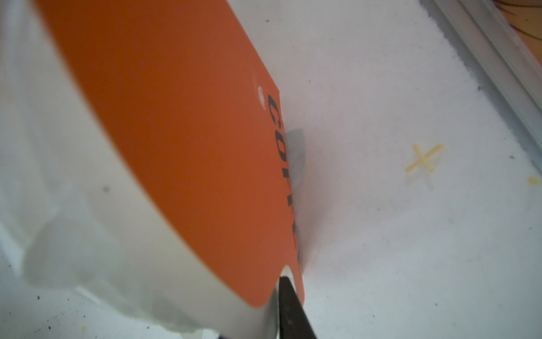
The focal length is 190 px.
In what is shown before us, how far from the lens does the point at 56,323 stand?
0.18 metres

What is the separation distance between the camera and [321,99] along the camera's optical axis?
0.439 ft

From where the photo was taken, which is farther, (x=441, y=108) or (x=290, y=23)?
(x=290, y=23)

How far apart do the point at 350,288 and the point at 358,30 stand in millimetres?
163

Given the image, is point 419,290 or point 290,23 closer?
point 419,290

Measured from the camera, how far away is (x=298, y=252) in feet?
0.44

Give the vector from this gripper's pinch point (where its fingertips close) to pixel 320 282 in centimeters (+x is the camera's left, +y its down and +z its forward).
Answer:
(-3.9, 1.6, 3.6)

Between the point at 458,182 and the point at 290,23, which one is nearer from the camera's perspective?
the point at 458,182

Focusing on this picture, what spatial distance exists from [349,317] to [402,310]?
32 millimetres

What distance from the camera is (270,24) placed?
144mm

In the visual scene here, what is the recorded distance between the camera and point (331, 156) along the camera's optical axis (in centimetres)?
13.1

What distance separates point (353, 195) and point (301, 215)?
37 millimetres

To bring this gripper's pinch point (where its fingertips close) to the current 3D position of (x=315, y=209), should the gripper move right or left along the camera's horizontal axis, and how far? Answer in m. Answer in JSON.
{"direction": "right", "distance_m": 0.035}

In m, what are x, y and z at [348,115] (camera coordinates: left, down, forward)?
(-0.056, -0.041, 0.130)

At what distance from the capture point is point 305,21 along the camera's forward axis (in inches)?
5.45

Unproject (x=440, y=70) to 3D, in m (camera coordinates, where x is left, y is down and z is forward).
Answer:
(-0.109, -0.064, 0.119)

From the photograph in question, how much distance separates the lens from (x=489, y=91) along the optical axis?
11.3 centimetres

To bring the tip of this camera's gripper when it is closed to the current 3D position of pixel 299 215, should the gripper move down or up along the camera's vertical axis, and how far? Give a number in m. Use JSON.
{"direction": "up", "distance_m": 0.027}

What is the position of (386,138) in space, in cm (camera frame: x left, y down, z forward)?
(-7.9, -2.5, 12.4)

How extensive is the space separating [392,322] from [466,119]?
12.6 centimetres

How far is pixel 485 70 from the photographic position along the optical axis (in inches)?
4.49

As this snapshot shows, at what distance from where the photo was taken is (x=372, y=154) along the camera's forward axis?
126 mm

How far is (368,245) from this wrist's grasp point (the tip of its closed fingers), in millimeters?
75

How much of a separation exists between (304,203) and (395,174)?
60mm

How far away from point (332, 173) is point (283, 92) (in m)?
0.07
